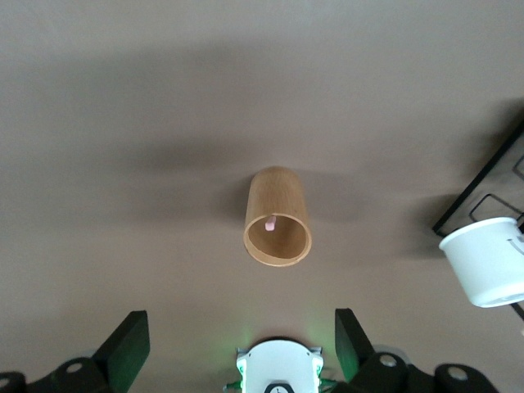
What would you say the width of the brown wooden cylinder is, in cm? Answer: It measures about 7.7 cm.
